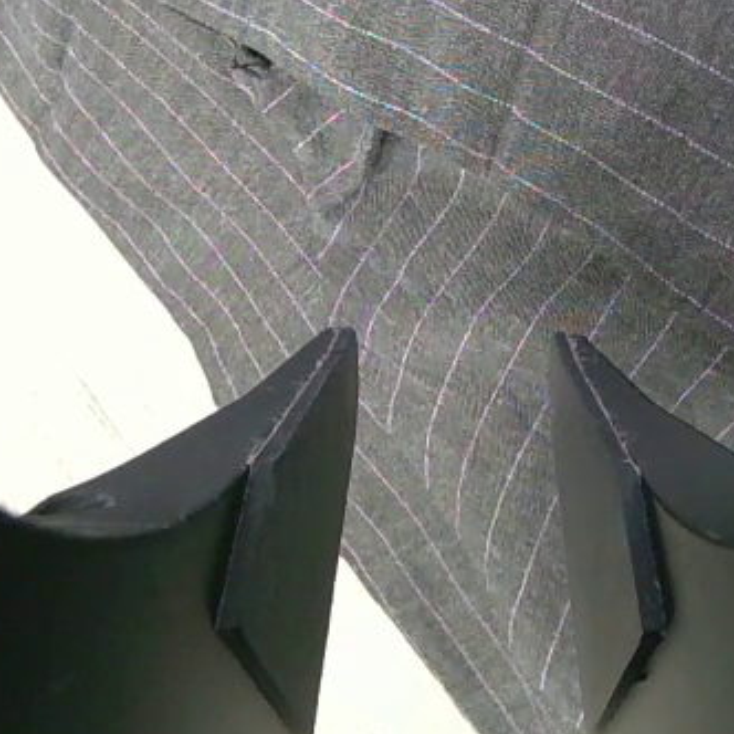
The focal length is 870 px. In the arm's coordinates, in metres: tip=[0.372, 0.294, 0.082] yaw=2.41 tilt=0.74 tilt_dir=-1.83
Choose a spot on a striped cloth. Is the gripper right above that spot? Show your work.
Striped cloth: pixel (595, 49)
Where the gripper would land: (532, 284)
Gap right in the image ≈ 0.014 m
Gap up in the image ≈ 0.050 m
Image right, in the arm's axes = (cos(yaw), sin(yaw)) = (cos(2.41), sin(2.41)) = (-0.744, 0.668)
Image up, in the arm's axes = (-sin(yaw), cos(yaw)) = (-0.668, -0.744)
Move = gap right * image right + gap up * image up = 0.014 * (-0.744, 0.668) + 0.050 * (-0.668, -0.744) = (-0.044, -0.028) m
Target = tip + move = (0.372, 0.294) + (-0.044, -0.028) = (0.328, 0.266) m
Distance to move = sqrt((-0.044)^2 + (-0.028)^2) = 0.052 m
Lined up (within 0.02 m)? 0.052 >= 0.02, so no
